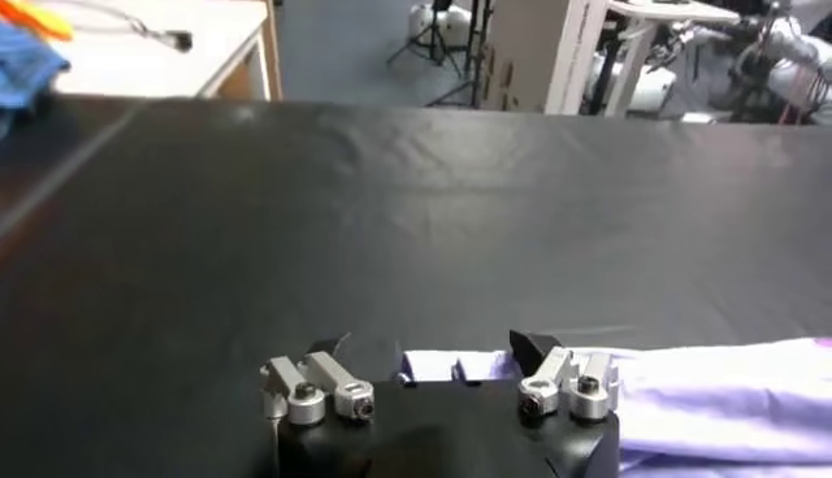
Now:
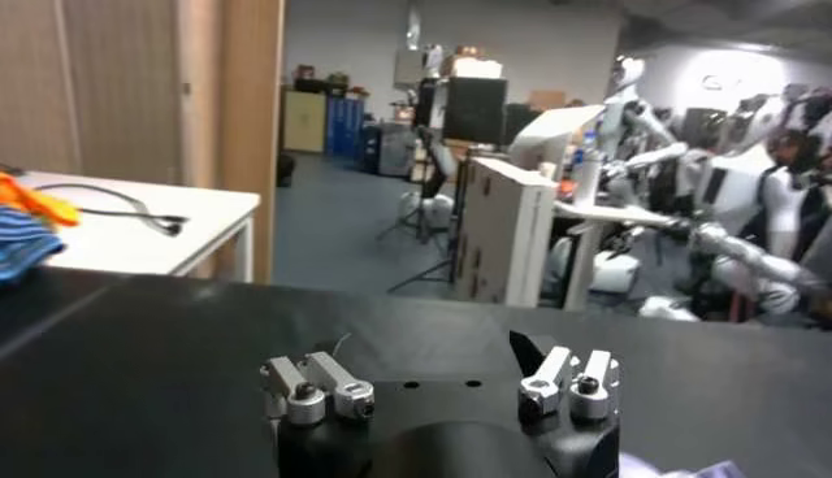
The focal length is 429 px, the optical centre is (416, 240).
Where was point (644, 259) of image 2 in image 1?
[681, 73]
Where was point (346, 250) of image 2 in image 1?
[356, 75]
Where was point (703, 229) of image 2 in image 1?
[776, 26]
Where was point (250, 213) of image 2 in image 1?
[259, 28]
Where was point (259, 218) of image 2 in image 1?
[266, 37]
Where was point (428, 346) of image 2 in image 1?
[504, 159]
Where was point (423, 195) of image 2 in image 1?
[435, 8]
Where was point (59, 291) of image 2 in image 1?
[81, 119]
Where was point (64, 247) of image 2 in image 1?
[69, 65]
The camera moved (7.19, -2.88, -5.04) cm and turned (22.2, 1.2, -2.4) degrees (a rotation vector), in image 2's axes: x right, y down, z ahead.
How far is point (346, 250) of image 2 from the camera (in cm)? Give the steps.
Same point in image 1: (356, 75)
Lens distortion: small
Corrected for the turn = (356, 75) rotated by (-22.2, -1.2, 2.4) degrees = (354, 246)
Shift in x = 354 − 346 = 8 px, too small to triangulate
Depth ≈ 314.4 cm
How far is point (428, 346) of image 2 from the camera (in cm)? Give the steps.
Same point in image 1: (504, 159)
Lens distortion: small
Corrected for the turn = (504, 159) rotated by (-22.2, -1.2, 2.4) degrees = (495, 331)
Shift in x = 495 − 428 = 67 px
Pixels from centre = 495 − 416 = 79 px
Depth = (focal length × move right − pixels from centre × move ahead) ÷ shift = (429 × 7.19 − 79 × (-5.04)) ÷ 67 = (3084.51 − (-398.16)) ÷ 67 = 3482.67 ÷ 67 = 52.0 cm
